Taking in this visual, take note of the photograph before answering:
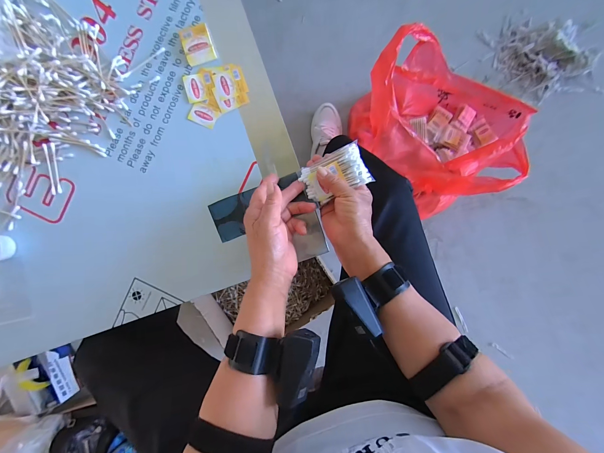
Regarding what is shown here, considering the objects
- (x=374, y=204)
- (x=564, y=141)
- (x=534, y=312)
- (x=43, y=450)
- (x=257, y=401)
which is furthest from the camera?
(x=564, y=141)

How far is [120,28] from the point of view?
37.9cm

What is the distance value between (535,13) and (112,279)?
1.308 metres

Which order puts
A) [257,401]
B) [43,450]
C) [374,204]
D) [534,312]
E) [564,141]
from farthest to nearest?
[564,141] > [534,312] > [43,450] > [374,204] > [257,401]

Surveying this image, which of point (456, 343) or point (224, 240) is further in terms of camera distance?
point (224, 240)

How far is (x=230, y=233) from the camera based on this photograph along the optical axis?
38.6 cm

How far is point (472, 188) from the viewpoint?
663 millimetres

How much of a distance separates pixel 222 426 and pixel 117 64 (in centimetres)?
48.0

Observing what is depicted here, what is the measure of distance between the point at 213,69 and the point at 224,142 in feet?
0.344

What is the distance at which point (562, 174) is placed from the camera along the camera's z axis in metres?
1.050

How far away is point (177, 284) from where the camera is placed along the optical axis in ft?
1.252

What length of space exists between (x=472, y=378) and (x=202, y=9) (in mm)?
571

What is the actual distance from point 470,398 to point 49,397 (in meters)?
1.093

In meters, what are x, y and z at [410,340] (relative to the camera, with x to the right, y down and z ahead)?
(0.118, 0.124, 0.281)

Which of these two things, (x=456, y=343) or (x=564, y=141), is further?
(x=564, y=141)

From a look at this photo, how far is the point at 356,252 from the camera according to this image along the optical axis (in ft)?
1.054

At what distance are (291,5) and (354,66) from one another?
27.4 cm

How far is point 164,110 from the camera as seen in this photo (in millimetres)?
382

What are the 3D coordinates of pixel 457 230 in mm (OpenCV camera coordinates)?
(496, 12, 830)

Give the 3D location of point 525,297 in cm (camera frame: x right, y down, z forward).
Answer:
(73.5, 23.4, 85.4)

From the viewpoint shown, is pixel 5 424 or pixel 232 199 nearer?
pixel 232 199

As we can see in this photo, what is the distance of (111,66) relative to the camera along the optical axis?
1.225 feet

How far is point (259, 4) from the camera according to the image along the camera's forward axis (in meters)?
0.811
